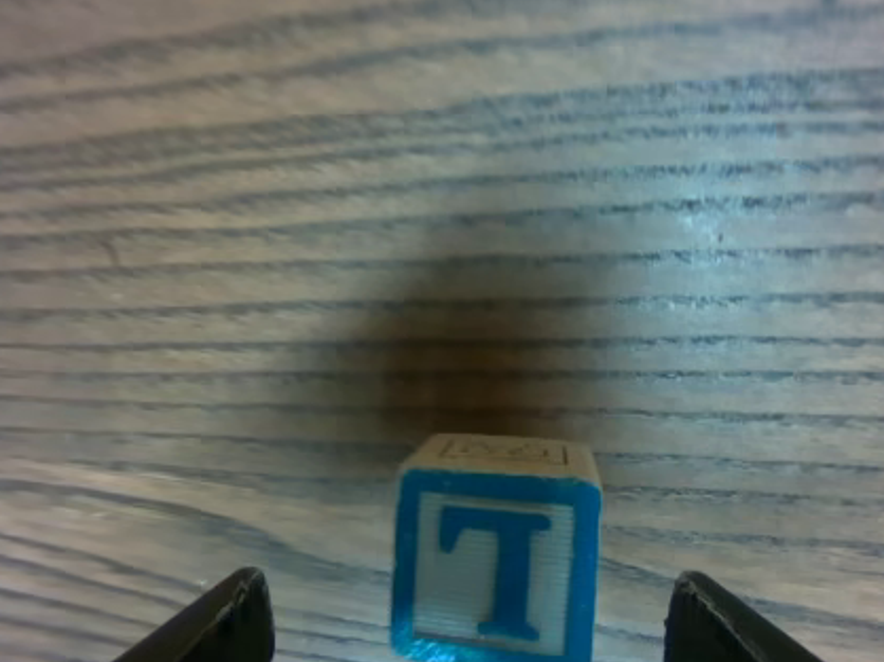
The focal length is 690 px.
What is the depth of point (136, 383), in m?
0.136
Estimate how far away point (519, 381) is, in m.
0.127
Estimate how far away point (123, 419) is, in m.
0.137
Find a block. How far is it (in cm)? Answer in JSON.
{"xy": [502, 498], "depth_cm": 9.6}
